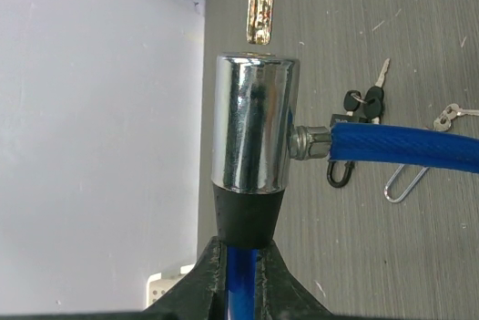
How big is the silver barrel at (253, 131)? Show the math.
Physical size ≈ 3.9 cm
Edges: (250, 193), (258, 55)
Size in pixels = sqrt((258 - 250)^2 + (193 - 55)^2) = 138 px
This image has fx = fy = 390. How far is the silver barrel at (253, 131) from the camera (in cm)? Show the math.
Distance = focal length * physical size / size in pixels = 390 * 3.9 / 138 = 11.0 cm
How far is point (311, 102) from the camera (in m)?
0.529
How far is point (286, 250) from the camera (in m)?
0.534
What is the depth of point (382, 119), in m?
0.426
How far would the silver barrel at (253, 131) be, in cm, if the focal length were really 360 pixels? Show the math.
Distance = focal length * physical size / size in pixels = 360 * 3.9 / 138 = 10.2 cm
